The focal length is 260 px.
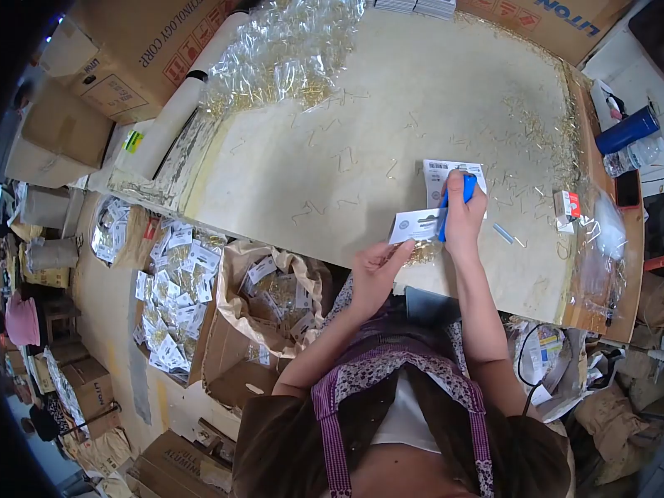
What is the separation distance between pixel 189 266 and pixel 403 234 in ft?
2.197

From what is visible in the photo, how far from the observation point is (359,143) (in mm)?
419

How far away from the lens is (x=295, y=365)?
36.5cm

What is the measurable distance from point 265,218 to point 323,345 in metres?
0.230

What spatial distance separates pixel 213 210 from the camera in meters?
0.449

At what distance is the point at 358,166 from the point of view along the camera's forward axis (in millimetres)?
417

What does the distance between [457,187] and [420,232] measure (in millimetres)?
84

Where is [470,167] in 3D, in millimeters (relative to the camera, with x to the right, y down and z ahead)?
(223, -136, 357)

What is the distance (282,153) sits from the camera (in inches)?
17.12

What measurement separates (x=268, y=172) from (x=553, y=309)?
1.973 feet

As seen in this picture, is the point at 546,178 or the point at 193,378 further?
the point at 193,378

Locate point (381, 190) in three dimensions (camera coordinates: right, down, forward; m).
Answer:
(0.081, -0.097, 0.407)

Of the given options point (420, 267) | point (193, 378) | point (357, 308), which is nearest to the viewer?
point (357, 308)

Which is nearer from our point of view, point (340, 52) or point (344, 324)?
point (344, 324)

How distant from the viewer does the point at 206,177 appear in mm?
459

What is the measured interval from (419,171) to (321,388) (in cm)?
37.0

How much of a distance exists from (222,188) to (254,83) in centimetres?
22.5

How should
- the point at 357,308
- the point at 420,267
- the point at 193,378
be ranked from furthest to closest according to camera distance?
the point at 193,378 → the point at 420,267 → the point at 357,308

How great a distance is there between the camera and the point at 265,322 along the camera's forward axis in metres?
0.768

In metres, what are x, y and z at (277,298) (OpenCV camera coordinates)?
(-0.172, 0.152, 0.777)

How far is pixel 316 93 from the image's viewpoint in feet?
1.404

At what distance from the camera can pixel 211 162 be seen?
1.514ft
